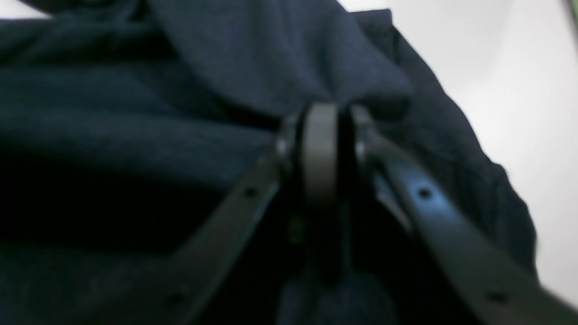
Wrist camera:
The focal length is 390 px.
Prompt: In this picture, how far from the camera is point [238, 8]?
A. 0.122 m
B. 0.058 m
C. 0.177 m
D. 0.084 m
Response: C.

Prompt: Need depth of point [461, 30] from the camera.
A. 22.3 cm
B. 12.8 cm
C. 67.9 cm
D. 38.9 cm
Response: A.

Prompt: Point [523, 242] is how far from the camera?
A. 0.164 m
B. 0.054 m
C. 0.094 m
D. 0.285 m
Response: A.

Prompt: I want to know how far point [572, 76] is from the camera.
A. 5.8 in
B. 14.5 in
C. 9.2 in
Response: C.

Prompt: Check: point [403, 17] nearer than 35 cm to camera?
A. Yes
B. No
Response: A.

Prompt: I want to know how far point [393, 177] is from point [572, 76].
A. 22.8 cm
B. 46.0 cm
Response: A.

